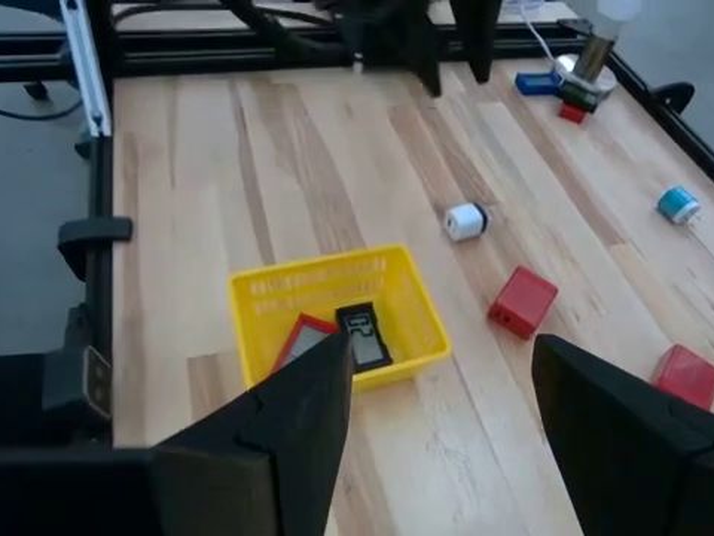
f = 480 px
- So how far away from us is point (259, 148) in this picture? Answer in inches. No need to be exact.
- about 22 in
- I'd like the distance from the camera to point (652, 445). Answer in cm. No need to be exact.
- about 6 cm
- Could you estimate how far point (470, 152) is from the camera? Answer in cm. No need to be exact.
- about 60 cm
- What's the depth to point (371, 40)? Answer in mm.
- about 678 mm
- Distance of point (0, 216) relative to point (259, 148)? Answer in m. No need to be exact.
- about 1.46 m
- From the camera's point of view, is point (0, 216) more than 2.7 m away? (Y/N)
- N
